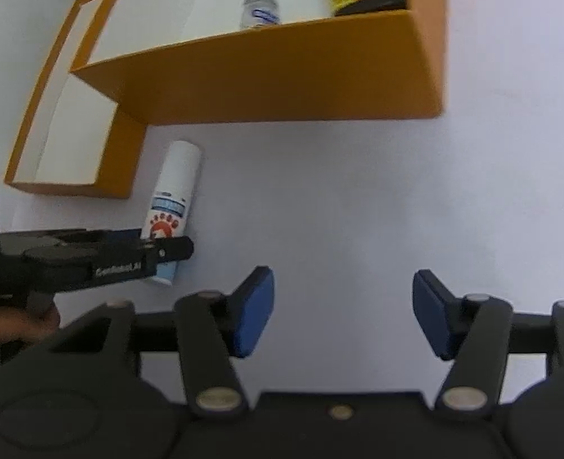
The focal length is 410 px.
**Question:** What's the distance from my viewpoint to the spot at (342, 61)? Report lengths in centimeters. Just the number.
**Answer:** 23.5

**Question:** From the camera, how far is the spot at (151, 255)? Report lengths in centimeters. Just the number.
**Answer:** 29.0

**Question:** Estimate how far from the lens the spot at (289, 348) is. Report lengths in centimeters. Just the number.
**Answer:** 29.6

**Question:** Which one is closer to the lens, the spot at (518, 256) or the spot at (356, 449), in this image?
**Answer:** spot at (356, 449)

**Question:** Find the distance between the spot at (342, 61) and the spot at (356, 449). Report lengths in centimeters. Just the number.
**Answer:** 22.9

